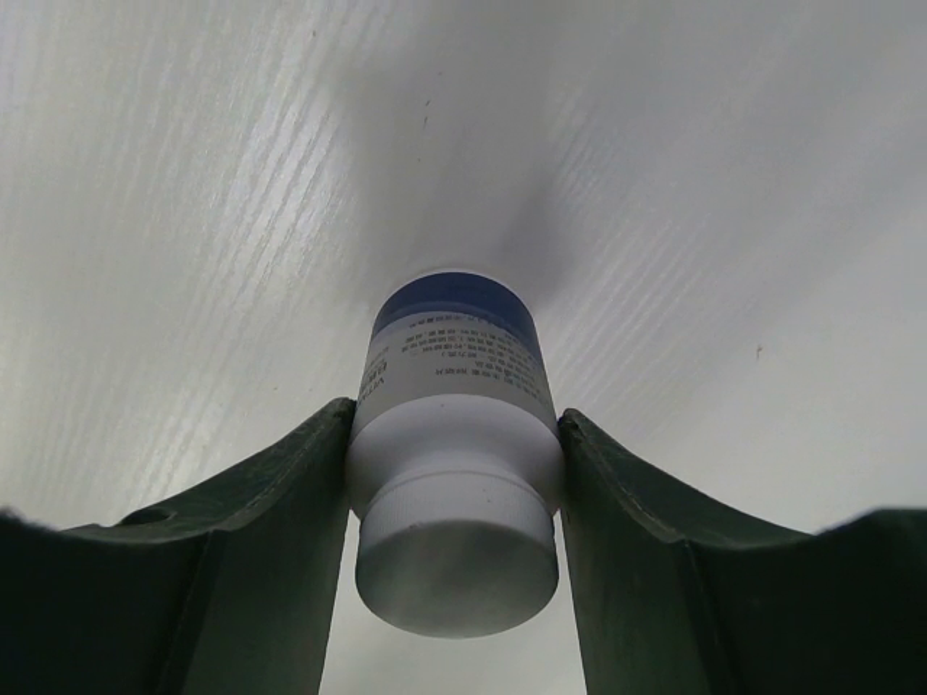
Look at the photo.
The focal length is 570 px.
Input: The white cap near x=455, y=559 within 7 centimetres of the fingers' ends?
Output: yes
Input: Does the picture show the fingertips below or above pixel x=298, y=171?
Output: The fingertips appear below pixel x=298, y=171 in the picture.
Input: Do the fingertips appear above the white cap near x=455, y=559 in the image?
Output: Yes.
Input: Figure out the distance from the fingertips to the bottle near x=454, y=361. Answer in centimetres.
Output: Distance is 2.9 centimetres.
